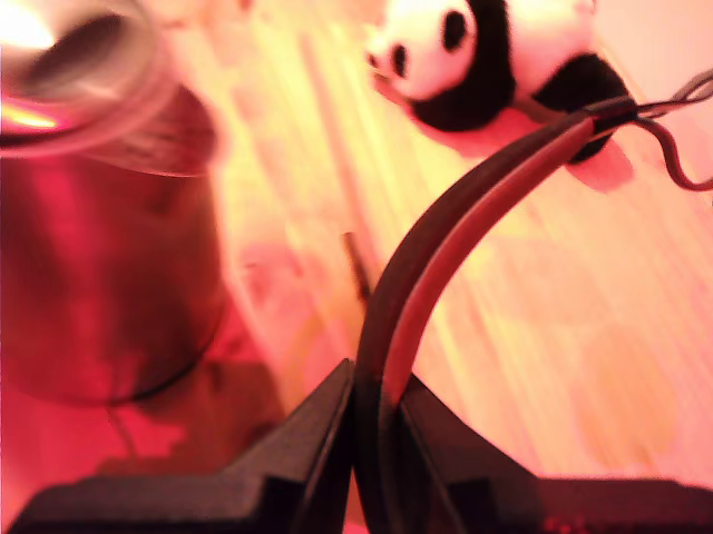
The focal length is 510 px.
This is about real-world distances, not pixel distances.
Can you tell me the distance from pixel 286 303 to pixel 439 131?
0.563ft

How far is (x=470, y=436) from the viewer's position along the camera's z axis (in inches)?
3.57

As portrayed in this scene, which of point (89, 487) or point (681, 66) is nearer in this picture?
point (89, 487)

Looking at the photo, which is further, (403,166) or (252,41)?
(252,41)

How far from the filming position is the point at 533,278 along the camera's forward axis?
0.298 m

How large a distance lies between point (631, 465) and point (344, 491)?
0.673 ft

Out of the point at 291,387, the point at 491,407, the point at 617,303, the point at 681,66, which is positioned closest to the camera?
the point at 491,407

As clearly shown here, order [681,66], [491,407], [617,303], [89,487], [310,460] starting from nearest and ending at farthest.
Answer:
[89,487] < [310,460] < [491,407] < [617,303] < [681,66]

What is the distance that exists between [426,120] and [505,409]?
19.4 cm

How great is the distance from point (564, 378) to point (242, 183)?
0.945ft

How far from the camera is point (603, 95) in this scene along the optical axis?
1.070 ft

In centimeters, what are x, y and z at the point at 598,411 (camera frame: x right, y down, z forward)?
(12.2, 7.5, 26.4)

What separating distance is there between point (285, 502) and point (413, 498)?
39 millimetres

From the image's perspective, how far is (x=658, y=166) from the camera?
1.253 feet

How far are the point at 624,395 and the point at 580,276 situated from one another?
7.3cm

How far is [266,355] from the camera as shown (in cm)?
37.4

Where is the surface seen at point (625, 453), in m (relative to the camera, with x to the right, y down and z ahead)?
(0.131, 0.094, 0.255)

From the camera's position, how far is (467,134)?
1.127 feet

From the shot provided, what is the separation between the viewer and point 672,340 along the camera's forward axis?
300mm

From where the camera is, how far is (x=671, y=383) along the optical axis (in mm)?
284

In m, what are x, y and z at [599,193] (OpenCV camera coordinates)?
(0.163, -0.051, 0.351)

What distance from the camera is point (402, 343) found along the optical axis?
0.327 feet

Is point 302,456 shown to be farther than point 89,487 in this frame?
Yes
